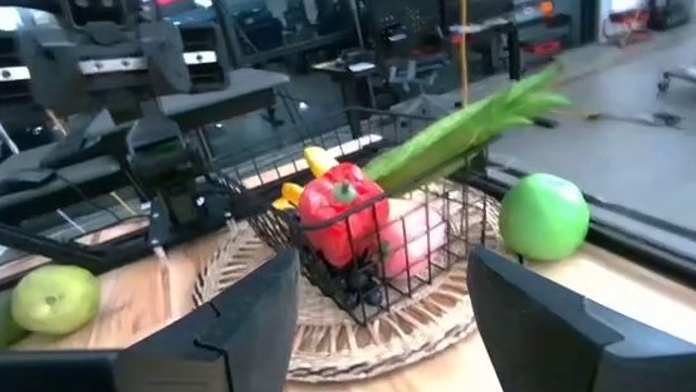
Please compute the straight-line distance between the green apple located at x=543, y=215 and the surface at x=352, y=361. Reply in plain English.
Somewhere around 21.3 centimeters.
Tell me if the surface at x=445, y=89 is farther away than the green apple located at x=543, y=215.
yep
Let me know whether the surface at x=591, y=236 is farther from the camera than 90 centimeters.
nope
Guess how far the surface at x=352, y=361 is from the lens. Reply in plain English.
The depth is 32.7 centimeters.
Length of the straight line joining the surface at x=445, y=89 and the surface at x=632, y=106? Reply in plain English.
About 145.0 centimeters, straight-line.
